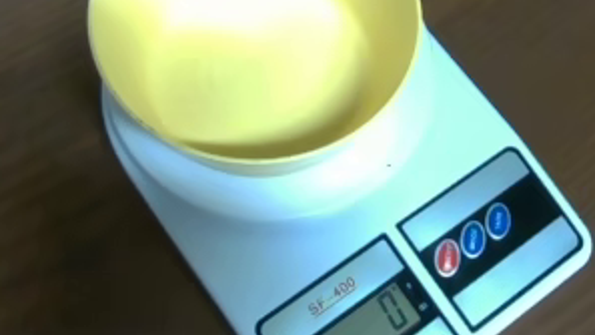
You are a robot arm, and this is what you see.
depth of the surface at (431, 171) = 0.284 m
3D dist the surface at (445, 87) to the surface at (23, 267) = 0.204 m
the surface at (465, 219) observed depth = 0.279 m
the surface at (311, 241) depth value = 0.269 m
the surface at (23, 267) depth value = 0.284 m
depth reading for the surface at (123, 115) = 0.275 m
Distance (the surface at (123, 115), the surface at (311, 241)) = 0.094 m
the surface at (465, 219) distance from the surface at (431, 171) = 0.026 m
